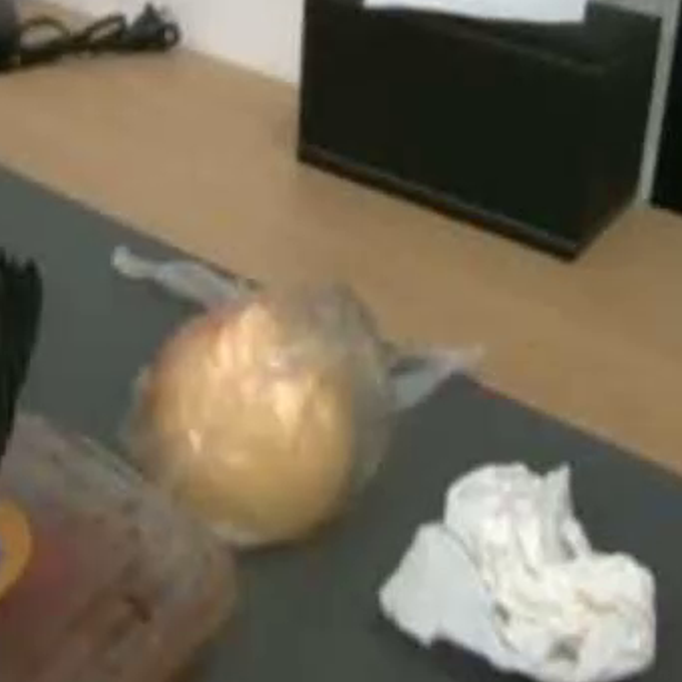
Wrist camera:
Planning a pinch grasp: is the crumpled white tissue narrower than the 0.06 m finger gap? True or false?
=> False.
